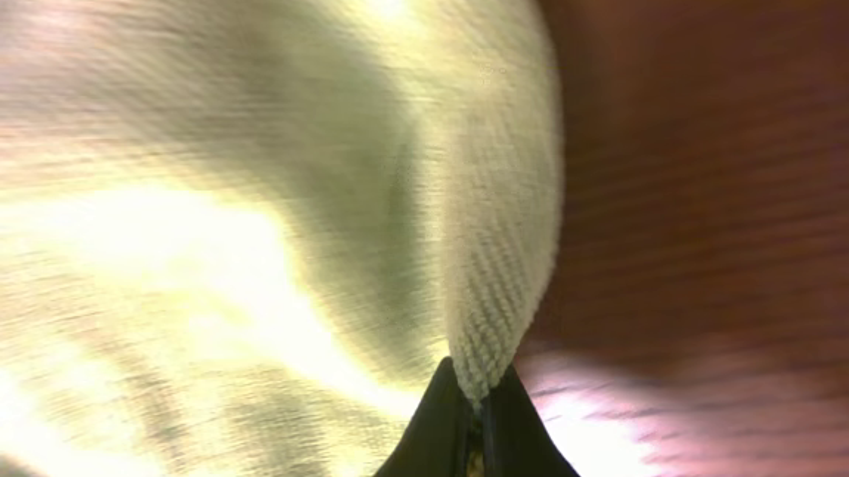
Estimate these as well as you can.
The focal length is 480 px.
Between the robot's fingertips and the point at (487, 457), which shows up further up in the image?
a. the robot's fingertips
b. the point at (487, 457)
a
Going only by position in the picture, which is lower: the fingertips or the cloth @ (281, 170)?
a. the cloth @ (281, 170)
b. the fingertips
b
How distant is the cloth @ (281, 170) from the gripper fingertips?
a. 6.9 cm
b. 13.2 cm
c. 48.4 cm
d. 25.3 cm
a
